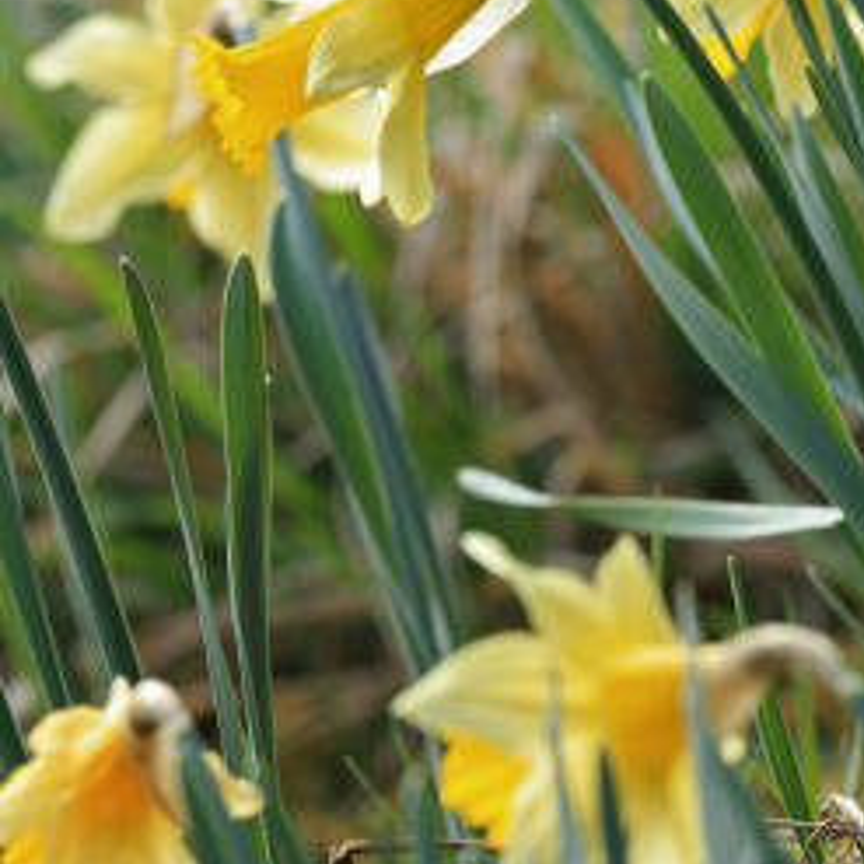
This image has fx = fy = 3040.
How far does the camera sit from the pale yellow petal near 487,694? Give it in centimeters. Answer in JSON.
Answer: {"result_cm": 38}
Can you measure the pale yellow petal near 487,694 to the green leaf near 250,501? Give it in centimeters. Answer in JSON.
Answer: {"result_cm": 11}
